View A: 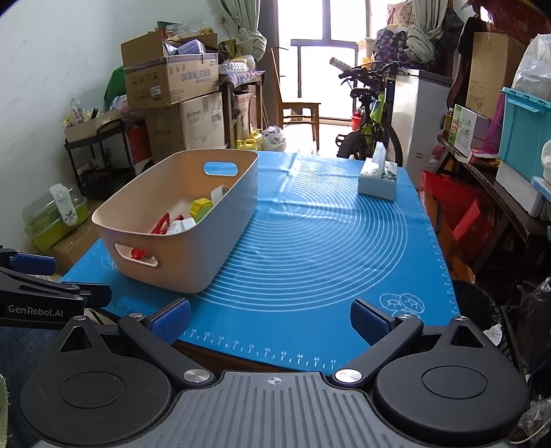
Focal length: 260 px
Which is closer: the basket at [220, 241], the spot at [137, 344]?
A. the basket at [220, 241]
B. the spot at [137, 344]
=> B
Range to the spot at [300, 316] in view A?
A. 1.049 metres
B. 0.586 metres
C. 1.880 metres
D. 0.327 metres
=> D
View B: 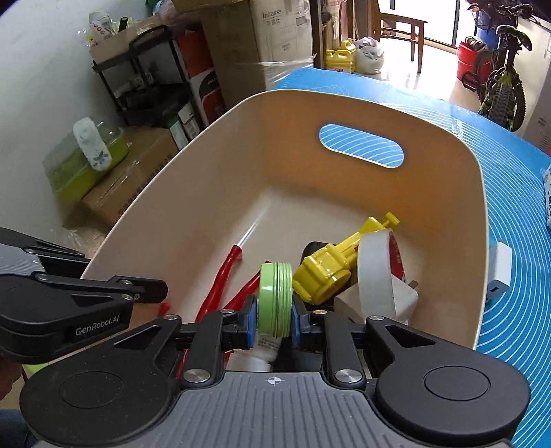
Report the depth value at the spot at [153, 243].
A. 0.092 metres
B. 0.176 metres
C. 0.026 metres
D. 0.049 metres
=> B
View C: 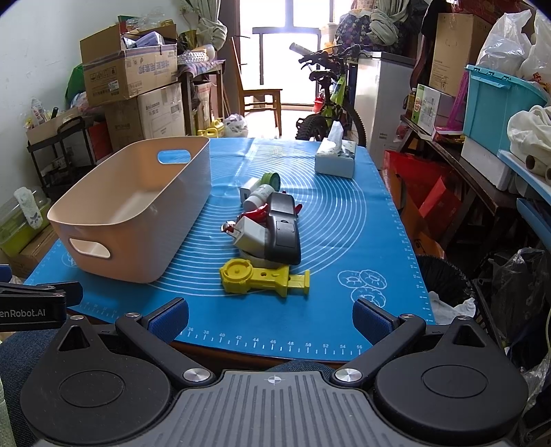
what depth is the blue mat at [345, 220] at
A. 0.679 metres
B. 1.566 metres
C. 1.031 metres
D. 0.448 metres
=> D
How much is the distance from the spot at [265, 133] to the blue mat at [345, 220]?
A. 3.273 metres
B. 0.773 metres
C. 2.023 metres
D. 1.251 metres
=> C
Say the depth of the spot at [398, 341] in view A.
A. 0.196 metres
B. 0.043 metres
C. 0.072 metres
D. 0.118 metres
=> C
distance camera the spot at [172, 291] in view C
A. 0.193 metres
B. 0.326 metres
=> B
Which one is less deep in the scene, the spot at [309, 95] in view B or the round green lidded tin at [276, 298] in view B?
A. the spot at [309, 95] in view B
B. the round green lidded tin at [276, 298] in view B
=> B
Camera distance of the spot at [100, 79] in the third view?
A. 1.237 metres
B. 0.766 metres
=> B
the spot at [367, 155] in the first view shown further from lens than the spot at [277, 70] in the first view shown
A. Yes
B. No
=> B
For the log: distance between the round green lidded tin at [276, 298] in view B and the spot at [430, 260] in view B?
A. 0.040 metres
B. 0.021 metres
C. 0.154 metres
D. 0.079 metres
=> C
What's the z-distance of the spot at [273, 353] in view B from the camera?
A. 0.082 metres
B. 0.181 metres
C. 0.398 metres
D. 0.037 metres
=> B
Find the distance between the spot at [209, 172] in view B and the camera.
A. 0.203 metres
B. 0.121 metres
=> A
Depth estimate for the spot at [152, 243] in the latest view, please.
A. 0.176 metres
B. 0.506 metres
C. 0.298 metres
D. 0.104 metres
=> C
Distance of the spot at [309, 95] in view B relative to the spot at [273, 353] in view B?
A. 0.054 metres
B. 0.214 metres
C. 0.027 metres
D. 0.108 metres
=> B
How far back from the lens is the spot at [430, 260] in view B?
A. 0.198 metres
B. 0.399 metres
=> A
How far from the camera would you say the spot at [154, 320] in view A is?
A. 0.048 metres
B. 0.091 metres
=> B
